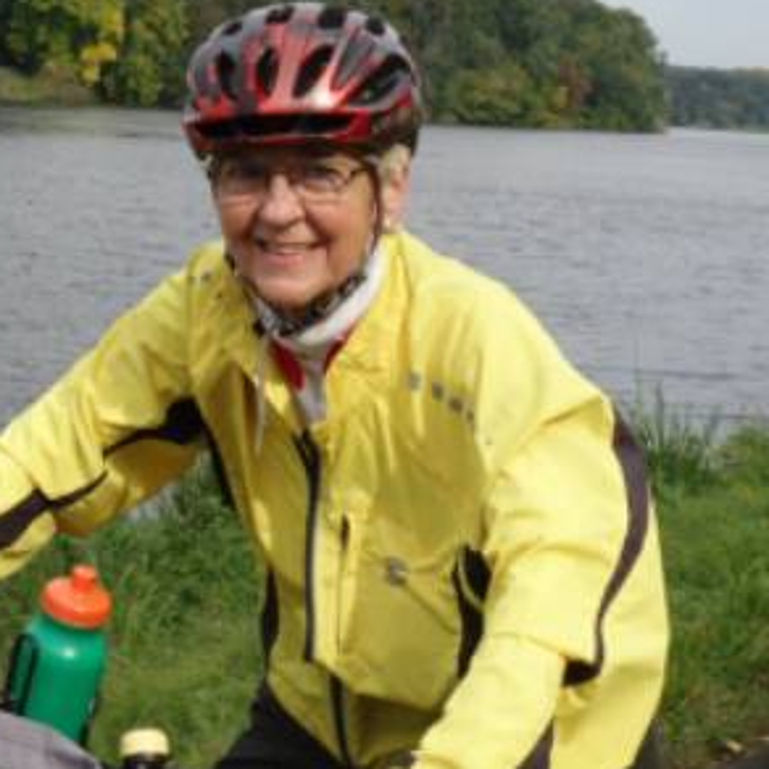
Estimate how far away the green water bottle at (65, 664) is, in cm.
247.7
